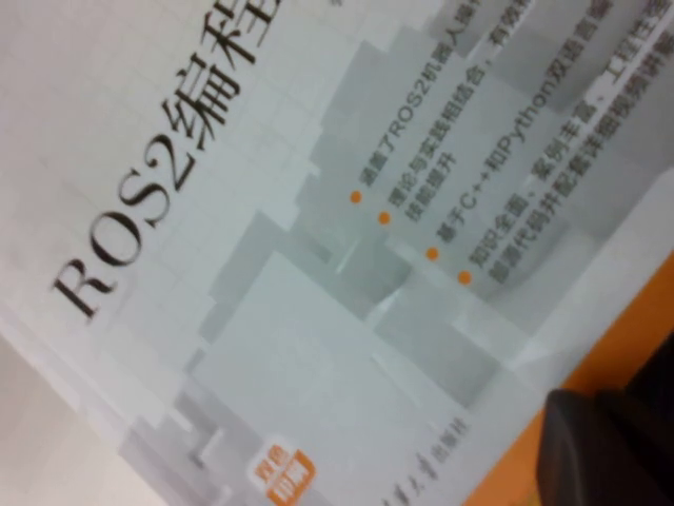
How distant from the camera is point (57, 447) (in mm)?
268

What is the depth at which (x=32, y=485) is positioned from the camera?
0.917 ft

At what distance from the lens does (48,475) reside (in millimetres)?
273

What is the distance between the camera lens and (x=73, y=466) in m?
0.27

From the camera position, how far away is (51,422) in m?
0.27

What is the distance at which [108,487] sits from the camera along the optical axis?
256mm

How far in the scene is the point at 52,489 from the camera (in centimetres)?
27.3
